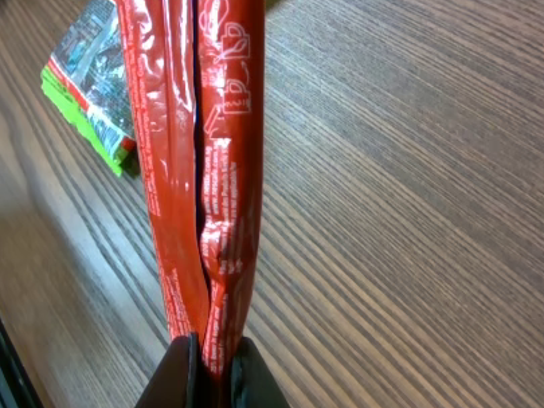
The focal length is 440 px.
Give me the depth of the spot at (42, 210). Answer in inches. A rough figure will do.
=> 13 in
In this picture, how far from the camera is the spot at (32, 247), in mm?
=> 327 mm
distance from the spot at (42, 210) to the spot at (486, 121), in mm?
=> 311 mm
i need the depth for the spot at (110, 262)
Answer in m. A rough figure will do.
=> 0.29 m
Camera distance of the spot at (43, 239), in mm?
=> 324 mm
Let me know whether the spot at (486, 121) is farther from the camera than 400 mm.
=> no
